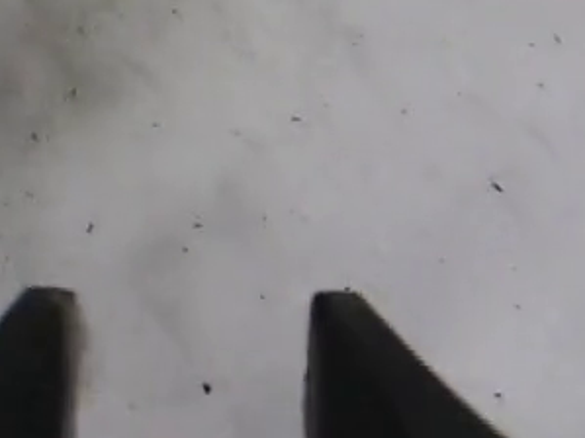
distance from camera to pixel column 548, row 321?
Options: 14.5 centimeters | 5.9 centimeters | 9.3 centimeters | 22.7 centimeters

22.7 centimeters

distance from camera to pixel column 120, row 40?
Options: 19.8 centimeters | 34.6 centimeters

19.8 centimeters

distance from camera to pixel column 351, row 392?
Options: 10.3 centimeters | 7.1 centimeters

10.3 centimeters

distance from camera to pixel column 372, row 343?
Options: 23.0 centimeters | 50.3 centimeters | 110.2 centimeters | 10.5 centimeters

10.5 centimeters

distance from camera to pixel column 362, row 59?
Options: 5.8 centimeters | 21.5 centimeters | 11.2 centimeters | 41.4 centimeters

21.5 centimeters

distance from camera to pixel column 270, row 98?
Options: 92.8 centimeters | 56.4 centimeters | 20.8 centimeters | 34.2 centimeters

20.8 centimeters

